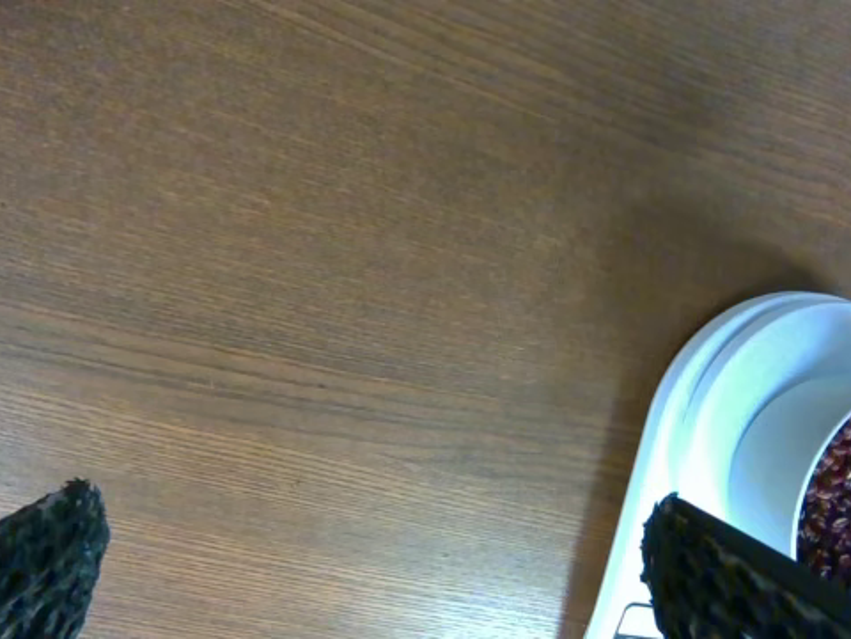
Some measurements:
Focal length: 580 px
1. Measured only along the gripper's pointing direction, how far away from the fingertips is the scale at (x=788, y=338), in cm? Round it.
15cm.
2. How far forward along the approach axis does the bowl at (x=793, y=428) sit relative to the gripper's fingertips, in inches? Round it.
5in.
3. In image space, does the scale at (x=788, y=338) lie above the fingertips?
Yes.
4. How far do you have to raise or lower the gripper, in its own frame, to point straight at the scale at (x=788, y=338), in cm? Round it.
Down by 5cm.
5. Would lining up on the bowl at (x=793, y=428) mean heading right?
Yes.
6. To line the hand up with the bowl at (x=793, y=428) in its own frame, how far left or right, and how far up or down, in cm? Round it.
Right by 17cm, then down by 7cm.
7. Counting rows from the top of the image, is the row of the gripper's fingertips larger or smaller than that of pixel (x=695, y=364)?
Larger.
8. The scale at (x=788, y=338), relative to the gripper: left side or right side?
Right.
